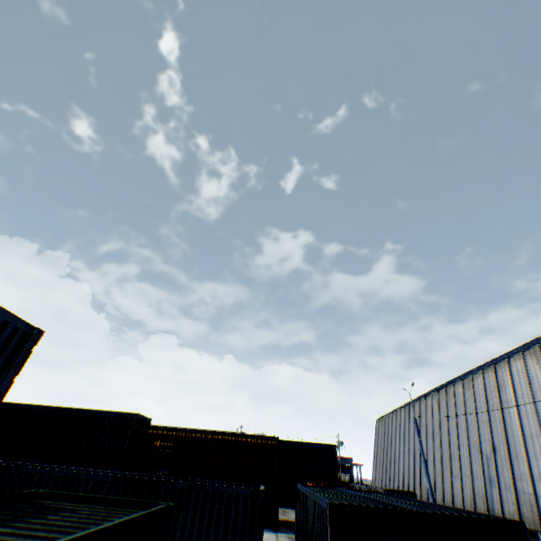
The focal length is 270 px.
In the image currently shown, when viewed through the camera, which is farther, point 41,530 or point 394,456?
point 394,456

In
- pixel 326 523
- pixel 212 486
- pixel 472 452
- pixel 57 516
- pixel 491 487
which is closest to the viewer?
pixel 57 516

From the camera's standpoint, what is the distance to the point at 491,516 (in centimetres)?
741

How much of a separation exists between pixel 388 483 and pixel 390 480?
65 cm

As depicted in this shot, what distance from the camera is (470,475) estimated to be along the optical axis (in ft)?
67.2

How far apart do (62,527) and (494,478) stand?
2583cm

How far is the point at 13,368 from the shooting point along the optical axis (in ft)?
19.8

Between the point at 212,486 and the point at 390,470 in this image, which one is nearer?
the point at 212,486

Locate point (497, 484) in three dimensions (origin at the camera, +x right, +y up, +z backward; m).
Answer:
(15.02, -14.19, -17.91)

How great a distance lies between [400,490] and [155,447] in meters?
21.1

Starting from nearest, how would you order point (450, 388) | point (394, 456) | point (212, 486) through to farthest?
point (212, 486) < point (450, 388) < point (394, 456)

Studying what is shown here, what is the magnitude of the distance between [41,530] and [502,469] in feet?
83.6

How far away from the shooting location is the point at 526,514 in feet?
51.1

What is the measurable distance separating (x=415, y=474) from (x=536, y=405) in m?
17.7

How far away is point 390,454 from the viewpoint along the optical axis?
3562 cm

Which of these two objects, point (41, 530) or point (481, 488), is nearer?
point (41, 530)

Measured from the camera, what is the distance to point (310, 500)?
1113 cm

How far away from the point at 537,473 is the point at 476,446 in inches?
220

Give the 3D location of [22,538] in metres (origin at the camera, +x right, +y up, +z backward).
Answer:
(-2.43, -2.62, -2.65)

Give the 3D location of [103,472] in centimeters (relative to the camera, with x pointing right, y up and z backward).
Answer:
(-756, -912, -1224)

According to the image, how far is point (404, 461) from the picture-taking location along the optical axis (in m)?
31.6

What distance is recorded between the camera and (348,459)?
6178cm

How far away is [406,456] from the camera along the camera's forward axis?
3145cm
